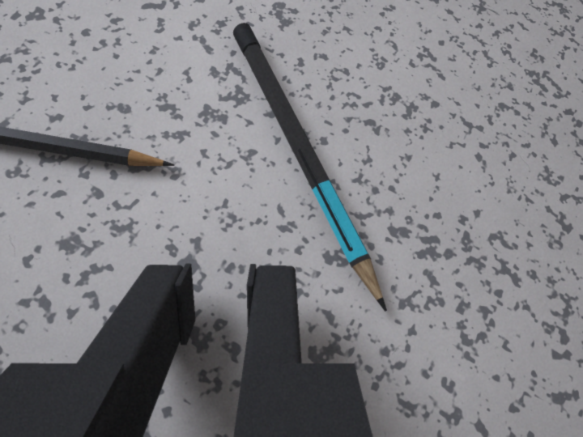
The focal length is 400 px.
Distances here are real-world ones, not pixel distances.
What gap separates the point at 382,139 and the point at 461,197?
0.045m

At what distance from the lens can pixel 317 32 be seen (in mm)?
210

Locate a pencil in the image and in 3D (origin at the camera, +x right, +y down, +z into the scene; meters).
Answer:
(77, 148), at (-0.083, -0.027, 0.155)

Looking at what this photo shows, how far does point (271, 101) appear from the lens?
0.588 ft

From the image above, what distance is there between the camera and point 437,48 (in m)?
0.220

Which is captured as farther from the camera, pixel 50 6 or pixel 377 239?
pixel 50 6

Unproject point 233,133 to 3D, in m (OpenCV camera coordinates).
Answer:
(-0.026, -0.038, 0.177)

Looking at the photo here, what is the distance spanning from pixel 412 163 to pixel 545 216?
67 mm

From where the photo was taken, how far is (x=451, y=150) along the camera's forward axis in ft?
0.631

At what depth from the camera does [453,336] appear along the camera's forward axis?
155mm

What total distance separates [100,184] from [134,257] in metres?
0.034

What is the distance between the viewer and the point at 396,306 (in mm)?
157

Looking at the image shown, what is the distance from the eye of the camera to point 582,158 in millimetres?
204

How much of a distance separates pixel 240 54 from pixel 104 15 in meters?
0.068

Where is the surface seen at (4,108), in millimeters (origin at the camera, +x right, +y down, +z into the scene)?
(-119, -45, 164)

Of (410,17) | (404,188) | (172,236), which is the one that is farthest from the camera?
(410,17)

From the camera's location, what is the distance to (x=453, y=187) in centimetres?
18.4
